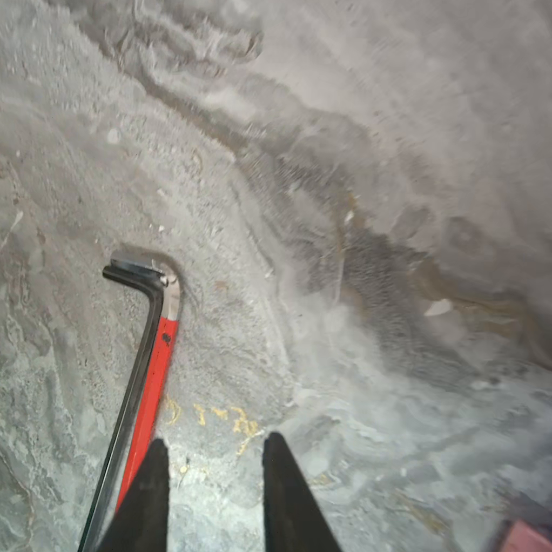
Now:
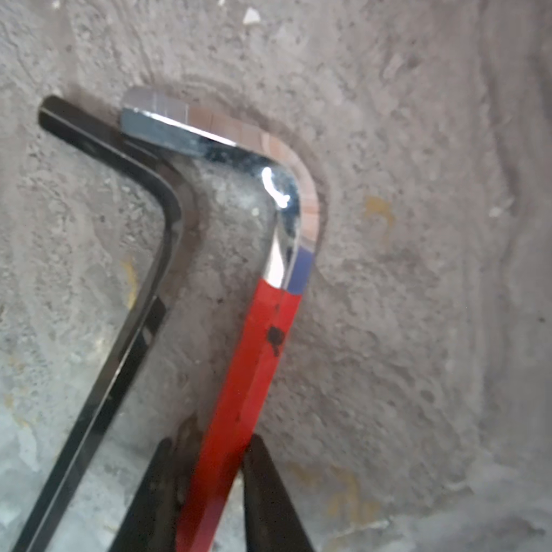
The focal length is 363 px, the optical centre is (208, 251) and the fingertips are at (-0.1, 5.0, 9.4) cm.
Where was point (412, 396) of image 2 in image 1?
[256, 362]
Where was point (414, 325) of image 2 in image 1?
[248, 330]
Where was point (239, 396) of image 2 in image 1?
[156, 371]
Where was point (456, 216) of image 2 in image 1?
[252, 280]
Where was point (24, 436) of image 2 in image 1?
[99, 418]
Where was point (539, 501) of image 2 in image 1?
[330, 404]
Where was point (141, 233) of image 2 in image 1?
[135, 315]
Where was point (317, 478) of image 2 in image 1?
[226, 413]
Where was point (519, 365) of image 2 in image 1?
[298, 337]
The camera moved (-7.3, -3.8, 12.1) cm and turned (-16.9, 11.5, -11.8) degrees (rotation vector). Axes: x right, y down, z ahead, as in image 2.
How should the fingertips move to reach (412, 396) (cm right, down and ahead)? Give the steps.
Same point in image 1: (256, 362)
Lens distortion: small
Without the rotation = (256, 362) rotated by (16.9, -11.5, 11.8) degrees = (170, 252)
Shift in x = 170 - 412 = -242 px
Pixels from centre = 170 - 208 = -38 px
Depth = (focal length * move right - pixels from centre * move ahead) / shift = (363 * (-7.3) - (-38) * 12.1) / (-242) = (-2649.9 - (-459.8)) / (-242) = -2190.1 / (-242) = 9.0 cm
Right of the camera ~ 5.1 cm
Down from the camera ~ 3.4 cm
From the fingertips = (right, down, depth) - fingertips = (5.1, 3.4, 9.0) - (-0.1, 5.0, 9.4) = (5.2, -1.6, -0.4) cm
Between the fingers? no
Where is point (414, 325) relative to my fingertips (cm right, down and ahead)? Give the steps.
Same point in image 1: (248, 330)
Lens distortion: small
Without the rotation = (248, 330) rotated by (16.9, -11.5, 11.8) degrees = (169, 221)
Shift in x = 169 - 414 = -245 px
Pixels from centre = 169 - 208 = -39 px
Depth = (focal length * move right - pixels from centre * move ahead) / shift = (363 * (-7.3) - (-39) * 12.1) / (-245) = (-2649.9 - (-471.9)) / (-245) = -2178 / (-245) = 8.9 cm
Right of the camera = (x - centre x) * depth / focal length = (414 - 208) * 8.9 / 363 = 5.1 cm
Down from the camera = (y - centre y) * depth / focal length = (325 - 251) * 8.9 / 363 = 1.8 cm
From the fingertips = (right, down, depth) - fingertips = (5.1, 1.8, 8.9) - (-0.1, 5.0, 9.4) = (5.2, -3.2, -0.5) cm
Between the fingers? no
